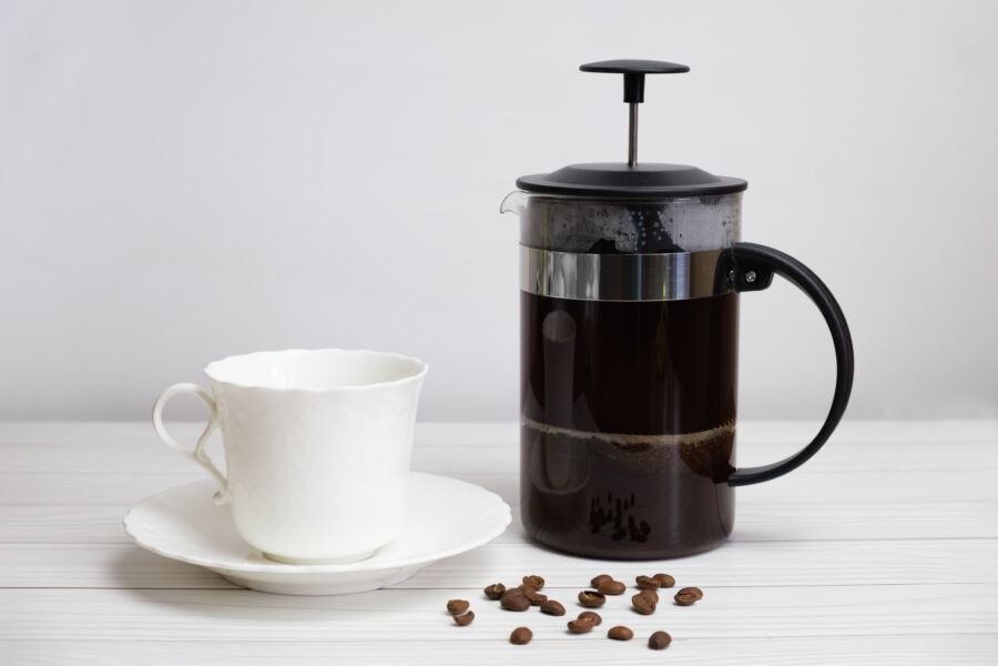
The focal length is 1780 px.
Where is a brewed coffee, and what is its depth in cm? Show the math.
Position in the image: (629, 424)
Endpoints: (627, 555), (629, 302)
Span in pixels = √((629 - 627)² + (555 - 302)²) = 253 px
True span ≈ 11.1 cm
Distance = focal length × true span / span in pixels = 1780 × 11.1 / 253 = 78.1 cm
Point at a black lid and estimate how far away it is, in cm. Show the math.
Position in the image: (630, 169)
Endpoints: (517, 180), (745, 182)
Span in pixels = √((745 - 517)² + (182 - 180)²) = 228 px
True span ≈ 9.8 cm
Distance = focal length × true span / span in pixels = 1780 × 9.8 / 228 = 76.5 cm
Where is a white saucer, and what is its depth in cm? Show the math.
Position in the image: (243, 565)
Endpoints: (136, 542), (509, 522)
Span in pixels = √((509 - 136)² + (542 - 522)²) = 374 px
True span ≈ 16.1 cm
Distance = focal length × true span / span in pixels = 1780 × 16.1 / 374 = 76.6 cm
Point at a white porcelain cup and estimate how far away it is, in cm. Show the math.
Position in the image: (311, 447)
Endpoints: (173, 385), (404, 492)
Span in pixels = √((404 - 173)² + (492 - 385)²) = 255 px
True span ≈ 10.5 cm
Distance = focal length × true span / span in pixels = 1780 × 10.5 / 255 = 73.3 cm
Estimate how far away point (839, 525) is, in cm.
84.2
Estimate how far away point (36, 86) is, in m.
1.032
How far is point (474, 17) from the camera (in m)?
1.026
